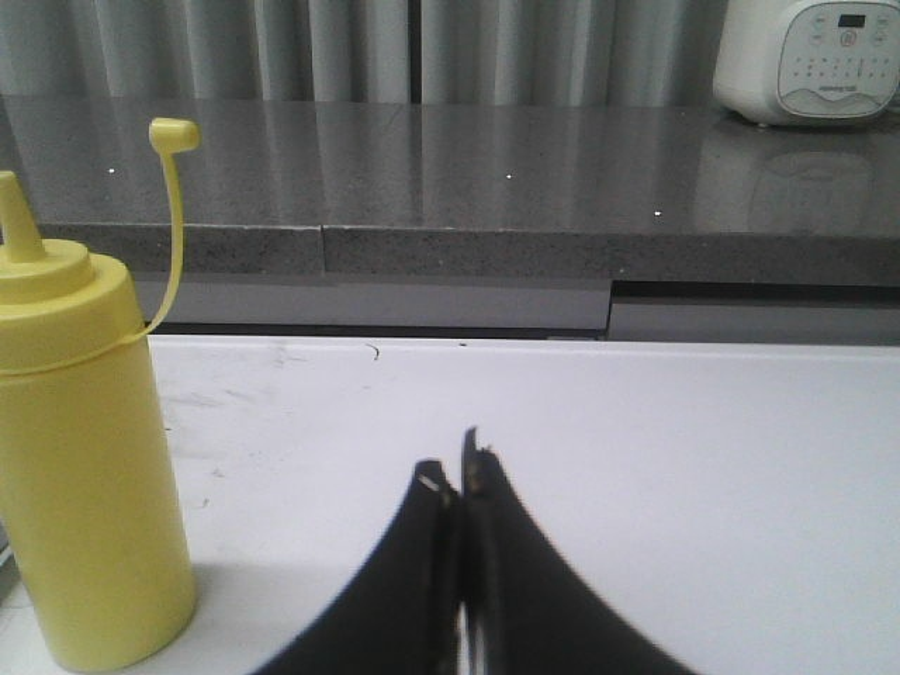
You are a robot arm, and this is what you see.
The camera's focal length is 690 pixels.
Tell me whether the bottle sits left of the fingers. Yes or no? Yes
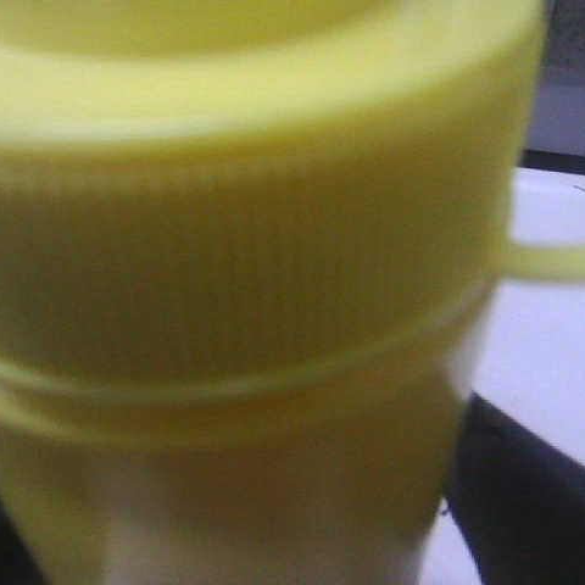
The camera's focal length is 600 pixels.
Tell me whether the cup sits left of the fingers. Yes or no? Yes
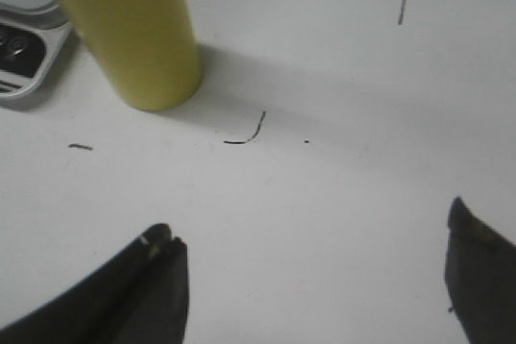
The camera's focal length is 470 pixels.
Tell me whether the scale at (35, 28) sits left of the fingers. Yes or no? Yes
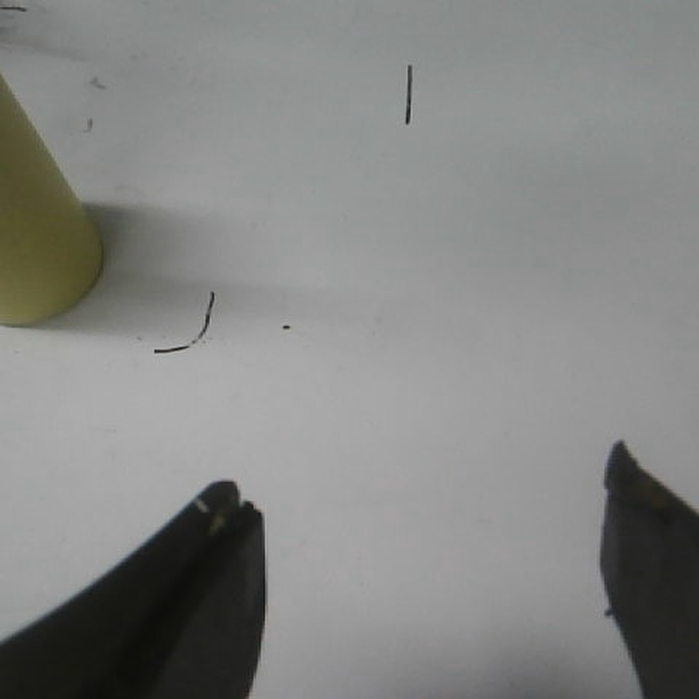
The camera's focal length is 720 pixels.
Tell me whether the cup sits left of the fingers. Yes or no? Yes
